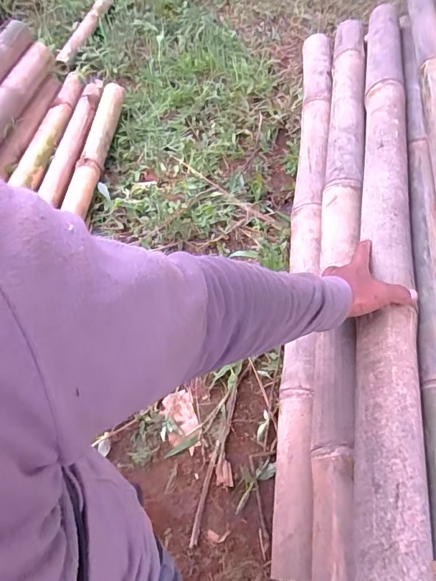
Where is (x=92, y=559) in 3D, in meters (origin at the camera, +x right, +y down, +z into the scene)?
(-0.083, 0.177, 0.285)

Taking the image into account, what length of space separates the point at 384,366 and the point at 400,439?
0.274ft

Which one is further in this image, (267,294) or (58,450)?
(267,294)

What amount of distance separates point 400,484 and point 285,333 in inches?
7.31

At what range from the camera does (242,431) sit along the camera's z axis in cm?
67.1

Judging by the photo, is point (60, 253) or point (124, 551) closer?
point (60, 253)

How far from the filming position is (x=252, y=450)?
65.5cm

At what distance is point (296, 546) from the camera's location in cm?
53.4

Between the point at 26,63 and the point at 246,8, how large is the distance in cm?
91.5

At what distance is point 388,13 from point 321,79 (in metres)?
0.245

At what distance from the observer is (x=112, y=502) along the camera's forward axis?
33.6cm

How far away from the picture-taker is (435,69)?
2.895 ft

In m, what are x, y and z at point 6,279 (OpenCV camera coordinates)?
(-0.059, -0.003, 0.121)

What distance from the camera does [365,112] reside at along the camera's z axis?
869 mm

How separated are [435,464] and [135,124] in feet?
3.057

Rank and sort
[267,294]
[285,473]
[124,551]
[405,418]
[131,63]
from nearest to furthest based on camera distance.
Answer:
[124,551] < [267,294] < [405,418] < [285,473] < [131,63]

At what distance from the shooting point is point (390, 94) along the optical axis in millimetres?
846

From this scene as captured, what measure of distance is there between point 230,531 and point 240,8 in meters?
1.598

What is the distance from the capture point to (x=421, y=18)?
41.75 inches

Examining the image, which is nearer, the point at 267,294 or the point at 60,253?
the point at 60,253

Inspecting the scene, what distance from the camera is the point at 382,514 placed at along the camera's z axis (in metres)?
0.413

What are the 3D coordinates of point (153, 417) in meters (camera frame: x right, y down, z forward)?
(-0.099, 0.195, 0.666)

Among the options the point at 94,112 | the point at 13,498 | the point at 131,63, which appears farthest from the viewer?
the point at 131,63
